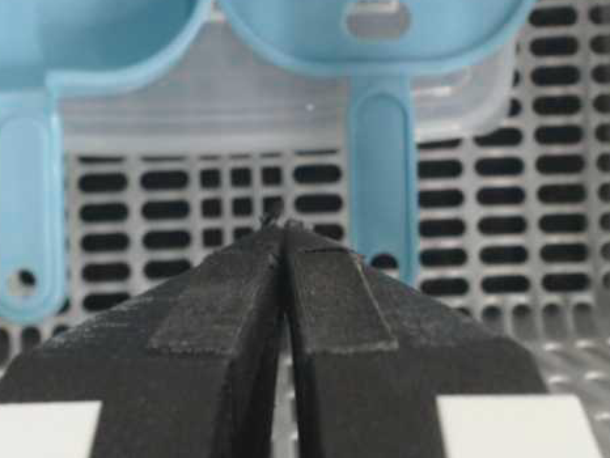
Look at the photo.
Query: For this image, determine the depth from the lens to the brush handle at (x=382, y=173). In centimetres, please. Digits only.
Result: 31.8
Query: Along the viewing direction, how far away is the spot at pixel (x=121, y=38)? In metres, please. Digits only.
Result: 0.318
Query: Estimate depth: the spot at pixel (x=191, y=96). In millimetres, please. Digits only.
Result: 323
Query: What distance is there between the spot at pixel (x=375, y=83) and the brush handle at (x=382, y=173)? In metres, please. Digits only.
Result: 0.034
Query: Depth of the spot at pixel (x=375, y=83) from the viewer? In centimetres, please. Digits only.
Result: 31.5
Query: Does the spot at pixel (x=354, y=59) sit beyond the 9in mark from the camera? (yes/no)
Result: yes
